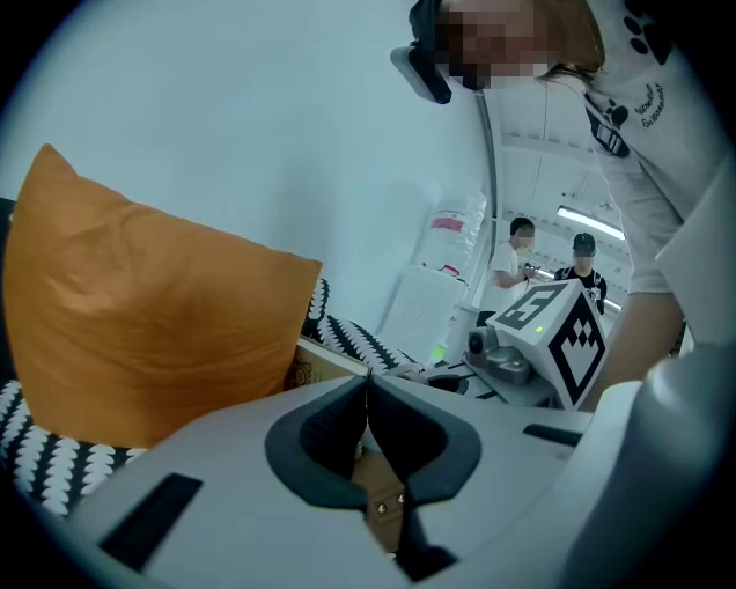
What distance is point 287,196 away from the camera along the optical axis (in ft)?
1.394

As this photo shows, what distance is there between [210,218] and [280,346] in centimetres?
34.1

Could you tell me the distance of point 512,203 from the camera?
260.2cm

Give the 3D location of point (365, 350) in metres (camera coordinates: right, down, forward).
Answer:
(-0.007, 0.138, 0.426)

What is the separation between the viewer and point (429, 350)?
817 millimetres

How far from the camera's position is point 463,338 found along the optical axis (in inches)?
65.60

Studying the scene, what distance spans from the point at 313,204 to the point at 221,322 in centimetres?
42.4

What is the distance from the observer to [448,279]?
2.576 feet

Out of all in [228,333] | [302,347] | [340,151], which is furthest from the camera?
[340,151]

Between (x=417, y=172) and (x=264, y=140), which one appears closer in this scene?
(x=264, y=140)

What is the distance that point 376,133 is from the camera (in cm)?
53.9

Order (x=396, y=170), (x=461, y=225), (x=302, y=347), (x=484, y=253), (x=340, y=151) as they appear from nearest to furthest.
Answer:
(x=302, y=347) → (x=340, y=151) → (x=396, y=170) → (x=461, y=225) → (x=484, y=253)

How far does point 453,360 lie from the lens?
1.716m

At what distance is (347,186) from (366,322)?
1.977 feet

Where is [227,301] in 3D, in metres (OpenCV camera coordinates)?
(-0.199, 0.011, 0.212)

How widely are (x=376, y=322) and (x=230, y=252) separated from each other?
30.80 inches

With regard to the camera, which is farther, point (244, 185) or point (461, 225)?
point (461, 225)

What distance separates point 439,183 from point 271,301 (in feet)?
3.914

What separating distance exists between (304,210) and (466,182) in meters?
1.661

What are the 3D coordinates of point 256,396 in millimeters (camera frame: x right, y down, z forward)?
(-205, 189, 268)

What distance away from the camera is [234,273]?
0.222m

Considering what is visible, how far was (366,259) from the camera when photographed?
2.402 feet
